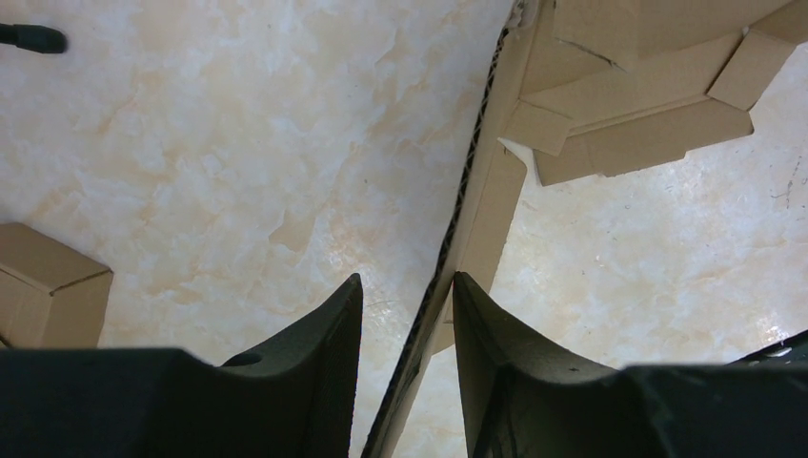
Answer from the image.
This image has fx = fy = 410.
From the fingertips, the distance to the box located at (54, 281) comes to 30 centimeters.
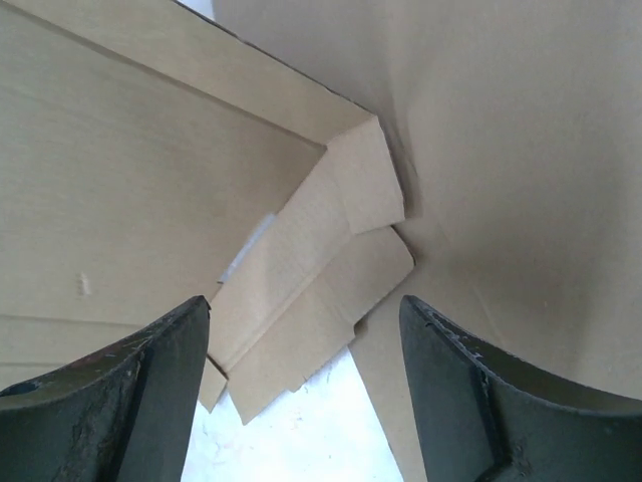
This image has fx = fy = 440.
From the fingertips, the distance to the cardboard located at (556, 105) comes to 10 centimeters.
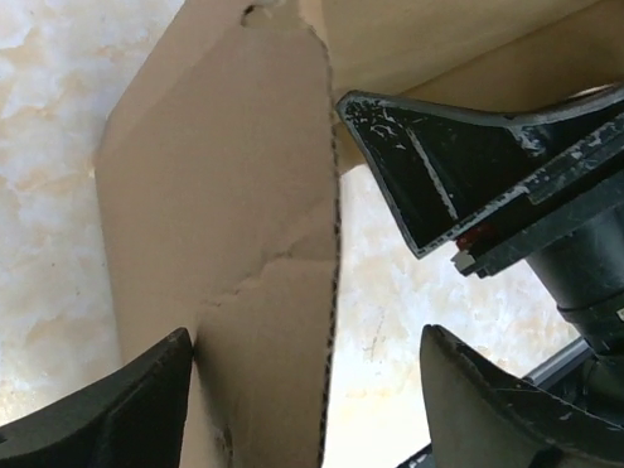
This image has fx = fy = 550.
From the fingertips, the distance to the cardboard located at (240, 135) comes to 6 centimeters.
